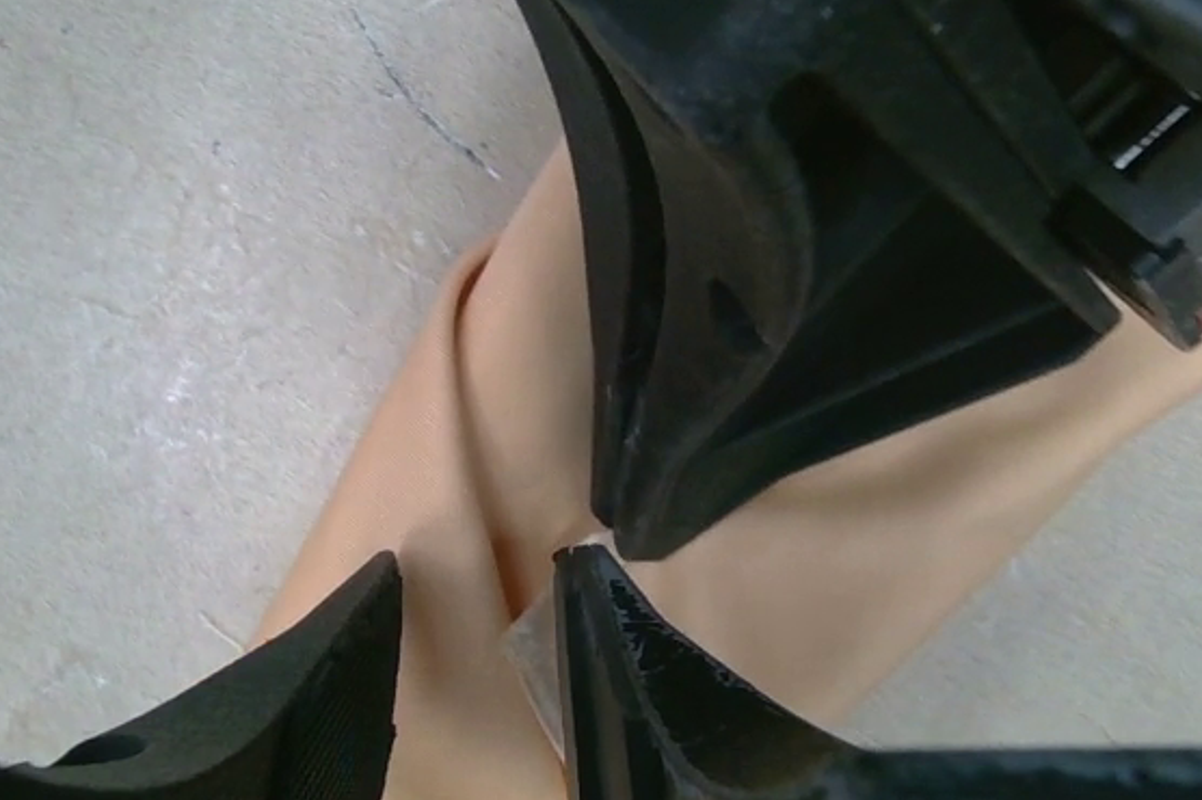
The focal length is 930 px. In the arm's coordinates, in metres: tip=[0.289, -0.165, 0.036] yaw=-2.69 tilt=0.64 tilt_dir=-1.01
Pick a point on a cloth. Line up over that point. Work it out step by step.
Cloth: pixel (822, 580)
Spot straight below the gripper: (505, 530)
Offset right in the image ≈ 0.056 m
Offset up in the image ≈ -0.007 m
Image right, in the arm's axes = (cos(yaw), sin(yaw)) = (cos(-2.69), sin(-2.69)) = (-0.900, -0.436)
Image up, in the arm's axes = (-sin(yaw), cos(yaw)) = (0.436, -0.900)
Move = offset right × image right + offset up × image up = 0.056 × (-0.900, -0.436) + (-0.007) × (0.436, -0.900) = (-0.053, -0.018) m
Goal = tip + move = (0.289, -0.165) + (-0.053, -0.018) = (0.236, -0.183) m
Distance to move = √((-0.053)² + (-0.018)²) = 0.056 m
Lined up to begin with (within 0.02 m)? 0.056 ≥ 0.02, so no
